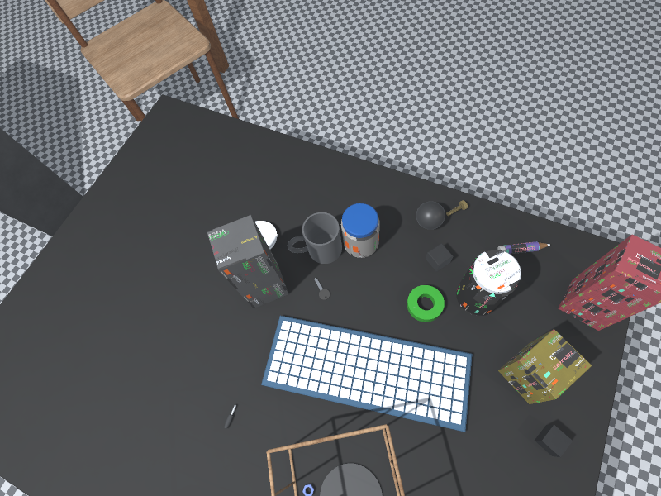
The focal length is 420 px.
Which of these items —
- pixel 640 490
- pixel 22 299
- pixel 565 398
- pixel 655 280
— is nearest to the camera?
pixel 655 280

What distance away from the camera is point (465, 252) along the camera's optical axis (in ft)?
2.718

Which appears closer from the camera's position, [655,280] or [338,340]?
[655,280]

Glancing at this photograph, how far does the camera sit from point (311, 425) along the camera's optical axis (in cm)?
72.3

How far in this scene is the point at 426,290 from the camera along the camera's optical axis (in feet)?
2.573

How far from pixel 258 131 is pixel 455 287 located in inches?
22.98

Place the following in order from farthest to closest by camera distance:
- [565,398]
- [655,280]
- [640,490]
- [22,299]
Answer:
1. [640,490]
2. [22,299]
3. [565,398]
4. [655,280]

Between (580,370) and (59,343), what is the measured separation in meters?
0.933

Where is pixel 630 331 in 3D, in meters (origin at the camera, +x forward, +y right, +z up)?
(1.555, 1.121, -0.314)

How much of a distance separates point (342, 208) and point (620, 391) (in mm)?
1305

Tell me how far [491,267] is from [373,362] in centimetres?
26.1

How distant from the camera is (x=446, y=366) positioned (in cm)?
72.7

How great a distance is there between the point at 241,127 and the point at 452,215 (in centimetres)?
54.0

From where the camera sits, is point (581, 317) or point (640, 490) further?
point (640, 490)

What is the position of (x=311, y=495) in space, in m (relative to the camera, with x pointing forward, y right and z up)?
(0.673, -0.031, -0.401)

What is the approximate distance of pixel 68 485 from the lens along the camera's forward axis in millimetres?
718

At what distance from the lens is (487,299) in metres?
0.682

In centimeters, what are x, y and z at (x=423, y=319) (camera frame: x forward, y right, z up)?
(76.4, 17.1, -13.2)

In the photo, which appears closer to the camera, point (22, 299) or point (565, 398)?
point (565, 398)

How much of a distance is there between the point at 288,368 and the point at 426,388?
0.245 meters

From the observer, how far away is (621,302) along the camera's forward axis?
2.098 feet

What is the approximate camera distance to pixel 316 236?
86.7 centimetres

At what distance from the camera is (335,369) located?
2.434 ft
